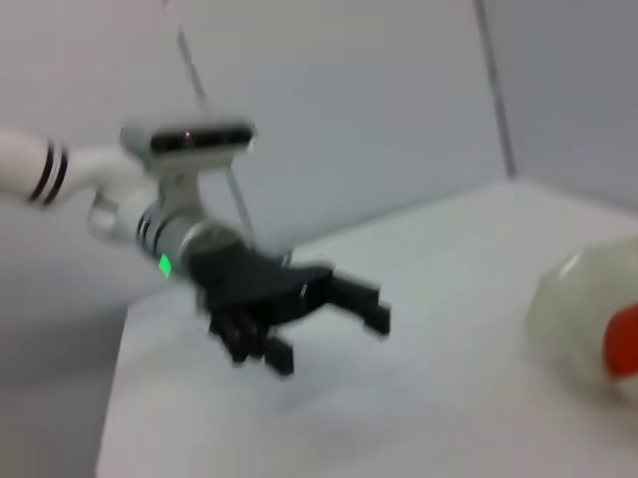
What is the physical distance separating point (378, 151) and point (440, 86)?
0.409ft

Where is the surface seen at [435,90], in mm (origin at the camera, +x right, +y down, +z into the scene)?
(154, -212, 852)

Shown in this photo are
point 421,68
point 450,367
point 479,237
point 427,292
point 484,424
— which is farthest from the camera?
point 421,68

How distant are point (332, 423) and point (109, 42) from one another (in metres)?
0.559

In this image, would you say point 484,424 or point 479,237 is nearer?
point 484,424

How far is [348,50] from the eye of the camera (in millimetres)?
813

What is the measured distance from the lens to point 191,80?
0.787m

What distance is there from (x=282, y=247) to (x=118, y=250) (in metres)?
0.228

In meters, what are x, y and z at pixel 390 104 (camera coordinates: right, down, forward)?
(0.090, -0.191, 0.846)

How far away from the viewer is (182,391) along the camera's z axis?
55.9 cm

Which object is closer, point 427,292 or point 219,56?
point 427,292

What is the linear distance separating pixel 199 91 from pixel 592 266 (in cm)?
53.0

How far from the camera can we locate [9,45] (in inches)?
28.91

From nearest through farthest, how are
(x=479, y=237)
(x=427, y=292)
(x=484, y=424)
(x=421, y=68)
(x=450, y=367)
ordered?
(x=484, y=424) < (x=450, y=367) < (x=427, y=292) < (x=479, y=237) < (x=421, y=68)

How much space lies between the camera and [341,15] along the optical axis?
798 millimetres

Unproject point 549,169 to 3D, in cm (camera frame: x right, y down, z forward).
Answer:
(29.9, -9.4, 81.1)

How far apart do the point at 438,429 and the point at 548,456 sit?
7.5 cm

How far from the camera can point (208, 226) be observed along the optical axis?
0.450 metres

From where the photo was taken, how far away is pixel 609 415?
0.389 m

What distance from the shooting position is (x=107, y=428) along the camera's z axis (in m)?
0.531

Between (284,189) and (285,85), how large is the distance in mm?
144

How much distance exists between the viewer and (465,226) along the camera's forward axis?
2.547 ft

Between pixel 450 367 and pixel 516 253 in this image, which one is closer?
pixel 450 367
